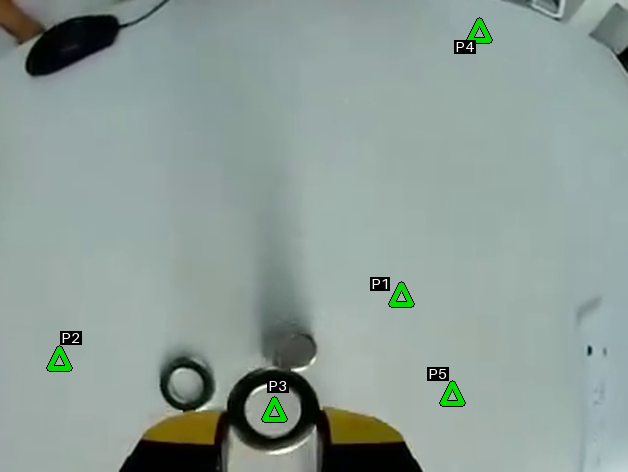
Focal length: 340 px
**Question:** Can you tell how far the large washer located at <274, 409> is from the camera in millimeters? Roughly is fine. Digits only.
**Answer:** 192

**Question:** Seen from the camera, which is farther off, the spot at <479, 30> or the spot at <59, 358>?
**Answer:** spot at <479, 30>

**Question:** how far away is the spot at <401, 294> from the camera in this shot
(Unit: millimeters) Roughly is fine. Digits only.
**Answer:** 225

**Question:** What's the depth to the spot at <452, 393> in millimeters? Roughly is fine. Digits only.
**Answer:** 210

